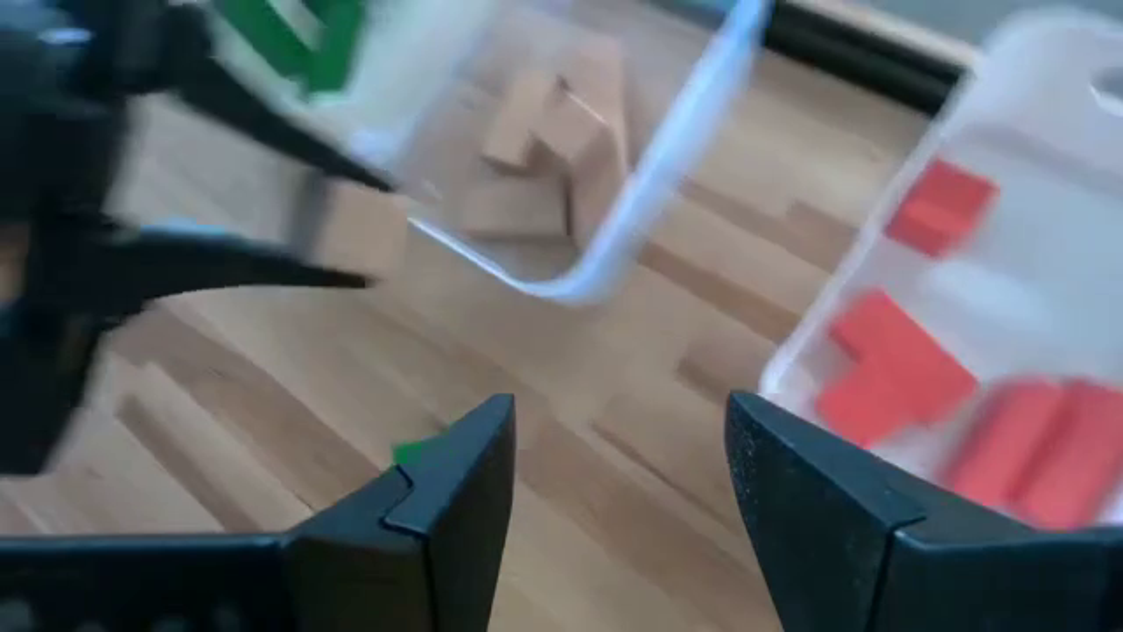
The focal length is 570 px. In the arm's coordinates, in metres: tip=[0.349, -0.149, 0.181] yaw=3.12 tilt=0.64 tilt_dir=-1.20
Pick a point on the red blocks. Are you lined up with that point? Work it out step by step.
Red blocks: at (913, 359)
Where the gripper would land, going straight down: (693, 434)
Offset right in the picture ~ 0.099 m
Offset up in the picture ~ 0.032 m
Picture right, in the arm's axes = (cos(yaw), sin(yaw)) = (cos(3.12), sin(3.12)) = (-1.000, 0.022)
Picture up, in the arm's axes = (-sin(yaw), cos(yaw)) = (-0.022, -1.000)
Move = offset right * picture right + offset up * picture up = 0.099 * (-1.000, 0.022) + 0.032 * (-0.022, -1.000) = (-0.100, -0.030) m
Target = tip + move = (0.349, -0.149) + (-0.100, -0.030) = (0.249, -0.179) m
Length of the move = sqrt((-0.100)**2 + (-0.030)**2) = 0.104 m
Lined up (within 0.02 m)? 0.104 >= 0.02, so no
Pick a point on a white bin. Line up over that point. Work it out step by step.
White bin: at (1036, 71)
Where the gripper would land, going straight down: (693, 434)
Offset right in the picture ~ 0.147 m
Offset up in the picture ~ 0.144 m
Picture right, in the arm's axes = (cos(yaw), sin(yaw)) = (cos(3.12), sin(3.12)) = (-1.000, 0.022)
Picture up, in the arm's axes = (-sin(yaw), cos(yaw)) = (-0.022, -1.000)
Move = offset right * picture right + offset up * picture up = 0.147 * (-1.000, 0.022) + 0.144 * (-0.022, -1.000) = (-0.150, -0.141) m
Target = tip + move = (0.349, -0.149) + (-0.150, -0.141) = (0.199, -0.290) m
Length of the move = sqrt((-0.150)**2 + (-0.141)**2) = 0.206 m
Already lined up (within 0.02 m)? 0.206 >= 0.02, so no
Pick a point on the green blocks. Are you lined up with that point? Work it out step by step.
Green blocks: at (288, 35)
Where the gripper would land, going straight down: (693, 434)
Offset right in the picture ~ -0.247 m
Offset up in the picture ~ 0.255 m
Picture right, in the arm's axes = (cos(yaw), sin(yaw)) = (cos(3.12), sin(3.12)) = (-1.000, 0.022)
Picture up, in the arm's axes = (-sin(yaw), cos(yaw)) = (-0.022, -1.000)
Move = offset right * picture right + offset up * picture up = -0.247 * (-1.000, 0.022) + 0.255 * (-0.022, -1.000) = (0.241, -0.260) m
Target = tip + move = (0.349, -0.149) + (0.241, -0.260) = (0.590, -0.409) m
Length of the move = sqrt(0.241**2 + (-0.260)**2) = 0.355 m
Lined up (within 0.02 m)? 0.355 >= 0.02, so no
